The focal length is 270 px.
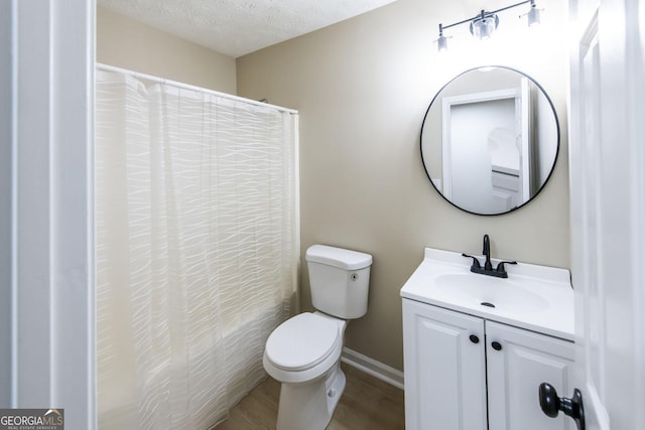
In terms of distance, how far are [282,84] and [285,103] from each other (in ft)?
0.50

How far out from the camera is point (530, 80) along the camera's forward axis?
131cm

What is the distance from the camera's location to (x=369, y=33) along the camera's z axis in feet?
5.69

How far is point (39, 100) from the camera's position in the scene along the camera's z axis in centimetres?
28

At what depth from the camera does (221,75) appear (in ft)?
7.68

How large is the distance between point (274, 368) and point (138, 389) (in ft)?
1.97

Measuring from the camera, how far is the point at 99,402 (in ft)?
3.90

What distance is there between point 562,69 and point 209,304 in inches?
82.6

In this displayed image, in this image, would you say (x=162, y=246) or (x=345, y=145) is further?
(x=345, y=145)

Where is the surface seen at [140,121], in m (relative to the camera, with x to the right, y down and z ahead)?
(-0.80, -0.41, 1.21)

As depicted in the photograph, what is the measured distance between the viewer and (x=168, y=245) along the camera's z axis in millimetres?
1366

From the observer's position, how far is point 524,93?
52.2 inches

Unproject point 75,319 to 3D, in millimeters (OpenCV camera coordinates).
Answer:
(-282, 119, 313)

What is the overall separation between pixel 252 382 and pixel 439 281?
1.36m

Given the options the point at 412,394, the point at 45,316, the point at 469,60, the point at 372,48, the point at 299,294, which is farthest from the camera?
the point at 299,294

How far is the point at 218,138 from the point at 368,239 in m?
1.12

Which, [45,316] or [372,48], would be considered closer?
[45,316]

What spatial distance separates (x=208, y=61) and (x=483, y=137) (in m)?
2.12

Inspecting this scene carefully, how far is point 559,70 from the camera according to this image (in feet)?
4.09

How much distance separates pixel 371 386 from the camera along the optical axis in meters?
1.79

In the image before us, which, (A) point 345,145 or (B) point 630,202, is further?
(A) point 345,145

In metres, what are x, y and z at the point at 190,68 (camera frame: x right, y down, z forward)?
(-1.02, -1.13, 2.13)

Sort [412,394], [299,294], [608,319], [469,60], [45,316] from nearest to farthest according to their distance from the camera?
[45,316] → [608,319] → [412,394] → [469,60] → [299,294]
